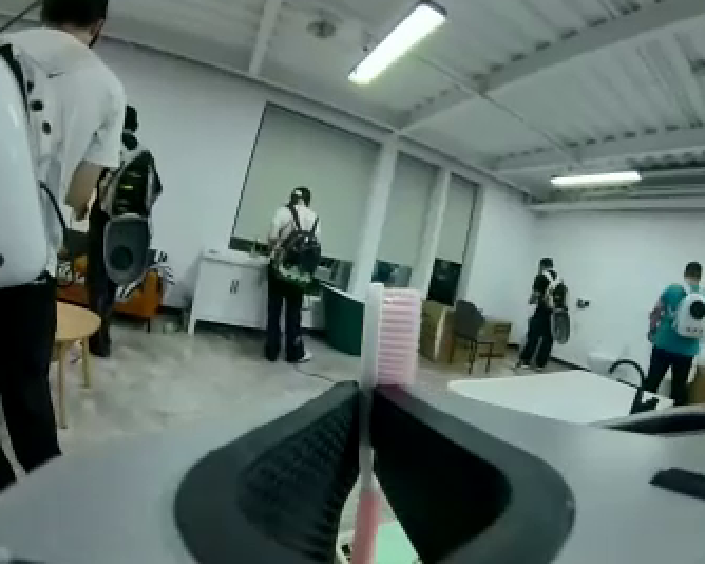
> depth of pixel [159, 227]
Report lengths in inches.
117.1 in
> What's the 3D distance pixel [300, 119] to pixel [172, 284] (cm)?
233.3 cm
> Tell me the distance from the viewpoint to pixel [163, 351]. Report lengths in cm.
226.6 cm
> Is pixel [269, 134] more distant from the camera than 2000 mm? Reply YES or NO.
YES
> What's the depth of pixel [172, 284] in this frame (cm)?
295.4 cm
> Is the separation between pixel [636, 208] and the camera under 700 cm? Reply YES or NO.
YES
